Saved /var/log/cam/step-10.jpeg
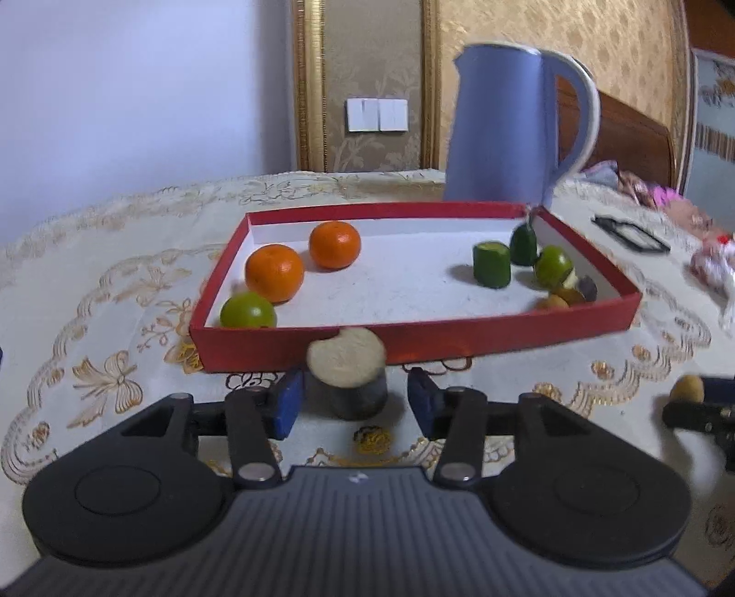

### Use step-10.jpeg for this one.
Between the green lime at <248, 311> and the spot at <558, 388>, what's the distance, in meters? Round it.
0.19 m

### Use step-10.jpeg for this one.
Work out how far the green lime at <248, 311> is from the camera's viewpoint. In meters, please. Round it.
0.19 m

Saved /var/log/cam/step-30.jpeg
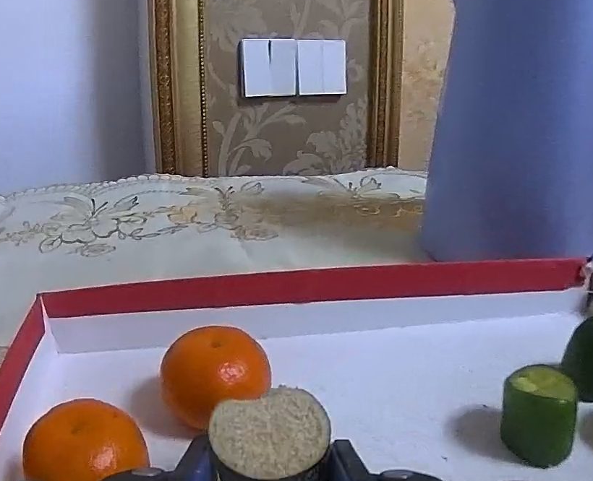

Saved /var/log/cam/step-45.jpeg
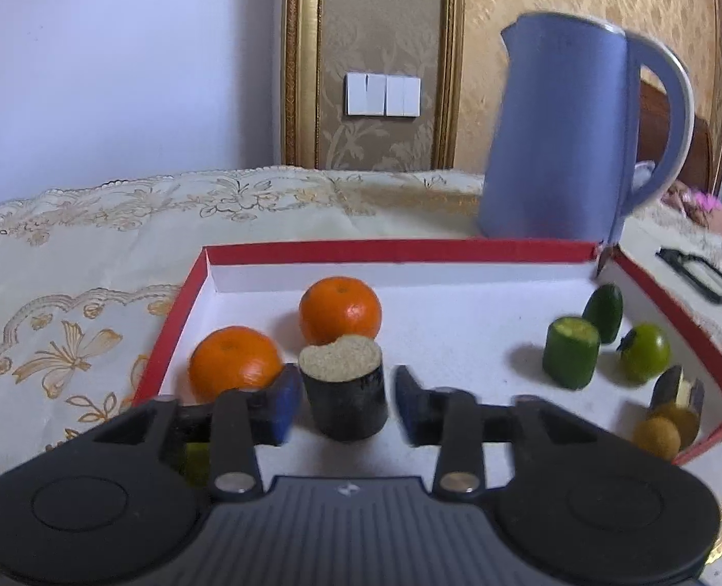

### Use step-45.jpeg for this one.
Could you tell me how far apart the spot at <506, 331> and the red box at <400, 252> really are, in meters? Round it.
0.09 m

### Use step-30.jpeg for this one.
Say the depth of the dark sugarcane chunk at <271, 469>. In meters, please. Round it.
0.12 m

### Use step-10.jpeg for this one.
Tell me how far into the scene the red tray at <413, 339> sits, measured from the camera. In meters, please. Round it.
0.19 m

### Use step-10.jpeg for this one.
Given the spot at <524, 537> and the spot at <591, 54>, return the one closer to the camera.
the spot at <524, 537>

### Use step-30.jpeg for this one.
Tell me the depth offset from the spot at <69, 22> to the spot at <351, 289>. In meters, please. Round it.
-0.46 m

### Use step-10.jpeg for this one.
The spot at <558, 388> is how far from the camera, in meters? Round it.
0.17 m

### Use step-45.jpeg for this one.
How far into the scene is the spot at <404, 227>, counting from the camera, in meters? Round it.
0.37 m

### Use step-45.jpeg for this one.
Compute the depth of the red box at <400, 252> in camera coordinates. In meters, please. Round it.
0.26 m

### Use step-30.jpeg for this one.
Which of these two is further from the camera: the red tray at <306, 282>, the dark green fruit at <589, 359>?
the red tray

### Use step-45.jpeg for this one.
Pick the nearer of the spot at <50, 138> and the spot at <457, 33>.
the spot at <50, 138>

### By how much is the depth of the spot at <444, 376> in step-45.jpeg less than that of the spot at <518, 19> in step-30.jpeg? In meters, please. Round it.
0.10 m

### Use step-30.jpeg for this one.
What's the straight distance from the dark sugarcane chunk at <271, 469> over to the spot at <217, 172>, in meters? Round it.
0.74 m

